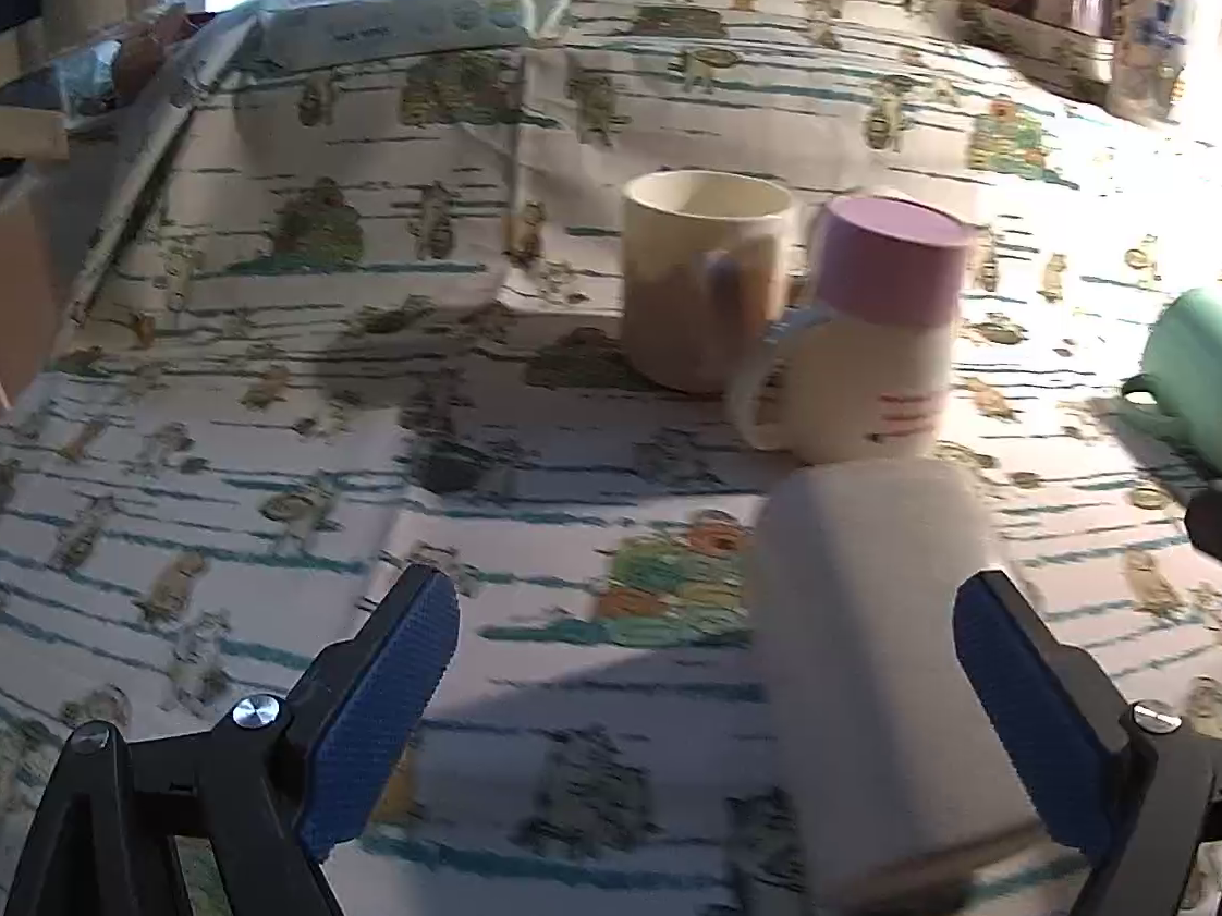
Q1. After rotating the image 180 degrees, would the upturned pink-based mug located at column 867, row 338 be shown lower than the white cup located at column 878, row 643?
A1. Yes.

Q2. If this photo were converted to a disparity image with closer points shown lighter, which would be lighter, the white cup located at column 878, row 643 or the upturned pink-based mug located at column 867, row 338?
A2. The white cup.

Q3. For which would a laser rangefinder at the camera measure a shorter light flight time: the white cup located at column 878, row 643 or the upturned pink-based mug located at column 867, row 338?
A3. The white cup.

